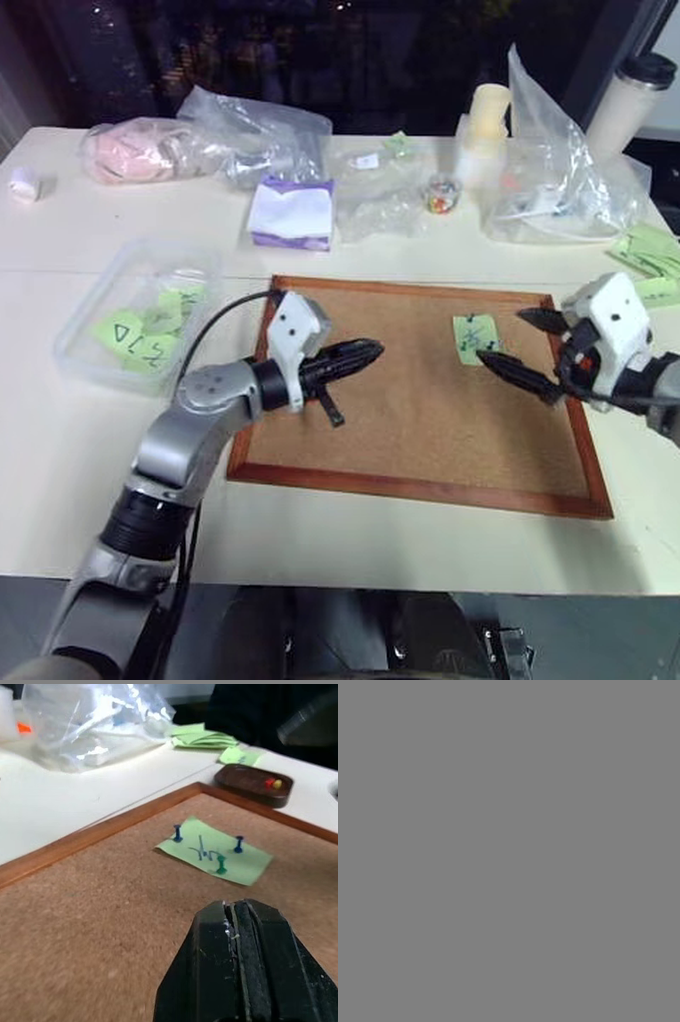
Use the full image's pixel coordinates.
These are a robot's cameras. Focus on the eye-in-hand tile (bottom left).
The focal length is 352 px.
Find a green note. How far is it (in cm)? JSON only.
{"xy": [214, 851], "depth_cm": 27.0}
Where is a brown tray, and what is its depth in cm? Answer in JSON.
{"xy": [254, 783], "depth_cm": 42.0}
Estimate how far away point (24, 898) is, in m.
0.201
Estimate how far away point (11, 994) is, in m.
0.151
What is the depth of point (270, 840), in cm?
30.2
